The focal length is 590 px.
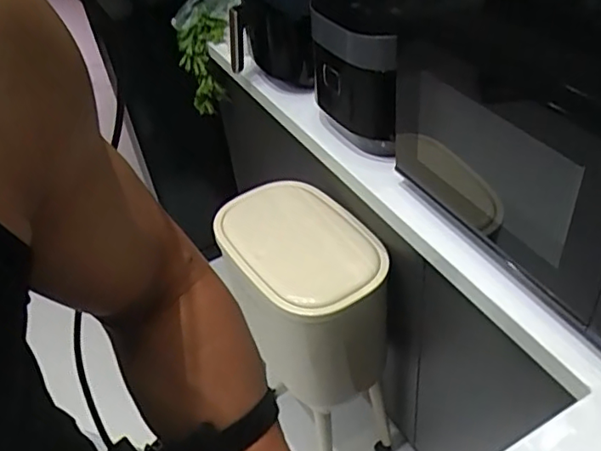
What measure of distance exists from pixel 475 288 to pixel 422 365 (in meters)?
0.378

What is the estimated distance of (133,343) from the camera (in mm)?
398

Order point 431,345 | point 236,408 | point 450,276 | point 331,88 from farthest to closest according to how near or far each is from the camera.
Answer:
point 431,345, point 331,88, point 450,276, point 236,408

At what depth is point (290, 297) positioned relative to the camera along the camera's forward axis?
91.5 centimetres

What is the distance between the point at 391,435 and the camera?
1324 millimetres

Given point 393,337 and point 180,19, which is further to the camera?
point 180,19

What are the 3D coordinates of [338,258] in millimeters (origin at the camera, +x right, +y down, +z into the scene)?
(62, 53, 955)

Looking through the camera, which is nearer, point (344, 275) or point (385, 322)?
point (344, 275)

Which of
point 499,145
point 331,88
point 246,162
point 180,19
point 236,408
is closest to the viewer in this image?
point 236,408

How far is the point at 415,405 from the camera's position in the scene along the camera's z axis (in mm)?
1152

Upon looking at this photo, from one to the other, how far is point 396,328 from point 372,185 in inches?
12.69

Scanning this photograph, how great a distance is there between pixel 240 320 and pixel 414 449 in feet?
3.137

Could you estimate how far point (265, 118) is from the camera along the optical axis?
1.168 m

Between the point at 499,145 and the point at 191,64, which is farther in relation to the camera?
the point at 191,64

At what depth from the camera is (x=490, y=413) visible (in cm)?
101.8

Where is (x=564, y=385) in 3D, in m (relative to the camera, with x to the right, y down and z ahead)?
(0.294, 0.178, 0.653)

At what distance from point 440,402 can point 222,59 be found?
2.650ft

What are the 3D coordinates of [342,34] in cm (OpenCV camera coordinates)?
(6.0, -27.5, 84.4)

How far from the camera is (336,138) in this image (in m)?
0.954

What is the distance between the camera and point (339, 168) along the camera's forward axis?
93.1cm

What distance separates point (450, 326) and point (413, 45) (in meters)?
0.445

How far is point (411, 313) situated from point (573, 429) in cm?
41.8

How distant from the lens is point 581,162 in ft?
1.953
